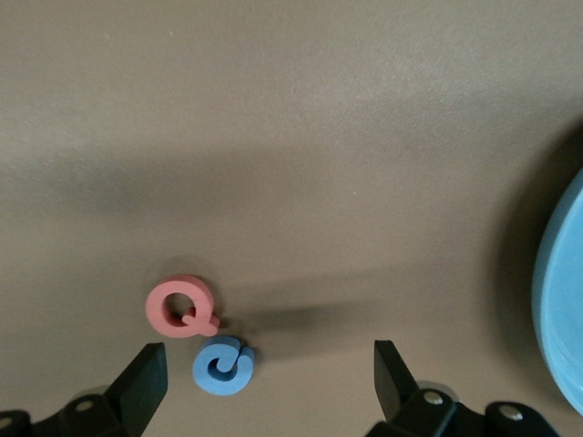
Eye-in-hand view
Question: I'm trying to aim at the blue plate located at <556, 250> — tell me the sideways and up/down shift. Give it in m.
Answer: 0.127 m right, then 0.047 m up

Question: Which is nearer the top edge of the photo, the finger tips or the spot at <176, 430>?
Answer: The finger tips

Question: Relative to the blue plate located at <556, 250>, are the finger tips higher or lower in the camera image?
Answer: Lower

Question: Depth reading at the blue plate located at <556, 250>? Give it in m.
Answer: Roughly 0.155 m

